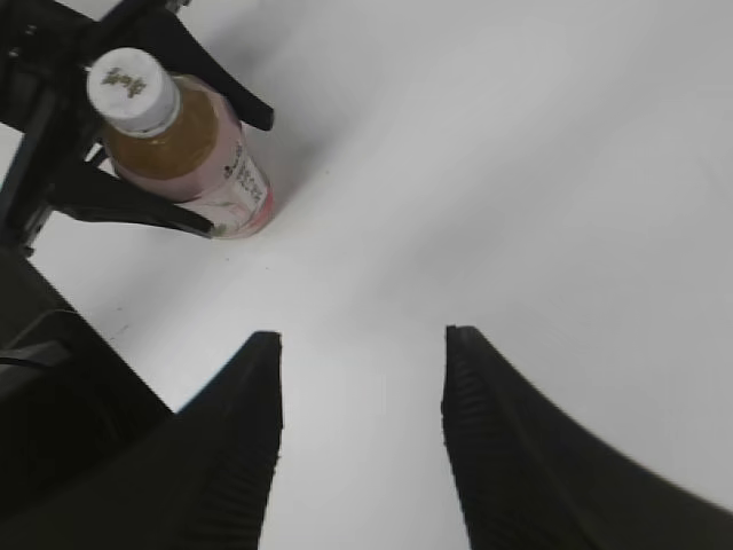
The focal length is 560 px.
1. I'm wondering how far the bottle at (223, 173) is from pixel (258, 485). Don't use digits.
Eight inches
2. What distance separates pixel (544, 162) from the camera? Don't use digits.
Seventeen inches
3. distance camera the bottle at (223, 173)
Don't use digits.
Eleven inches
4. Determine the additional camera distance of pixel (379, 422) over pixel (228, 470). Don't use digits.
Thirteen inches
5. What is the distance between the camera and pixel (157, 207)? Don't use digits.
Ten inches
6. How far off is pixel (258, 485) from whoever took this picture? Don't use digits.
Four inches
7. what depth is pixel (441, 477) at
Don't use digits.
Sixteen inches
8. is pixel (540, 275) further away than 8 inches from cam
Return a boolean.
True
